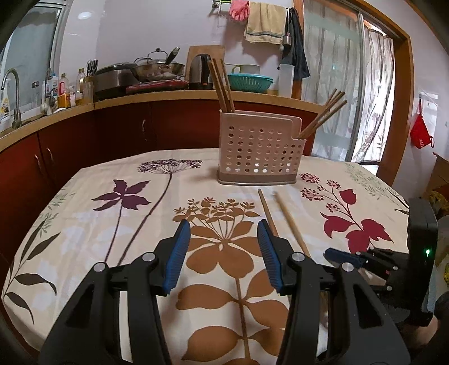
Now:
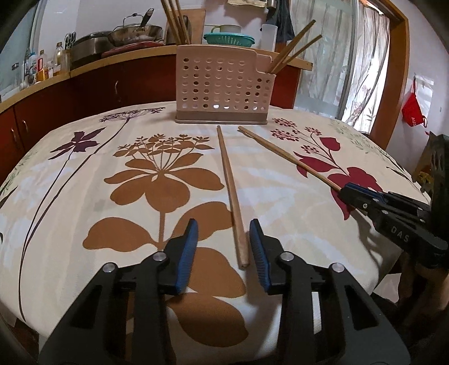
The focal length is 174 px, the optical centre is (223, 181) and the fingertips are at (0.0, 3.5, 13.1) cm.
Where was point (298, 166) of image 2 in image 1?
[325, 228]
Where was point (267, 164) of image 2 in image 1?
[301, 228]
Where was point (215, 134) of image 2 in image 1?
[257, 198]
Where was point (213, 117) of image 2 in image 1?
[252, 179]
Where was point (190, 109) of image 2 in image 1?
[233, 172]
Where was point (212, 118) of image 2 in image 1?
[252, 180]
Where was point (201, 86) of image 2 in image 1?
[244, 153]
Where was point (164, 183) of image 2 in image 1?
[230, 252]
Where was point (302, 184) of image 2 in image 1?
[328, 245]
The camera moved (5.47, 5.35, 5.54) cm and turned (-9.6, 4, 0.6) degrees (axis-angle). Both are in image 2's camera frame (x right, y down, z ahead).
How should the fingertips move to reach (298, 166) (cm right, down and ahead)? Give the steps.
In image 1: (325, 228)
Lens distortion: too large to triangulate
Depth by eye ≈ 21.6 cm
Right of the camera ≈ 10.0 cm
Down from the camera ≈ -2.0 cm
Offset = (right, down, depth) - fingertips = (10.0, -2.0, 21.6) - (0.0, 3.5, 13.1) = (10.0, -5.5, 8.5) cm
Would closing now pinch that exact spot? no
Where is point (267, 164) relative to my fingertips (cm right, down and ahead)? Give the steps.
In image 1: (301, 228)
Lens distortion: too large to triangulate
Depth by eye ≈ 21.2 cm
Right of the camera = (x - centre x) * depth / focal length = (267 - 223) * 21.2 / 174 = 5.4 cm
Down from the camera = (y - centre y) * depth / focal length = (164 - 181) * 21.2 / 174 = -2.1 cm
Offset = (right, down, depth) - fingertips = (5.4, -2.1, 21.2) - (0.0, 3.5, 13.1) = (5.4, -5.6, 8.1) cm
Would closing now pinch that exact spot? no
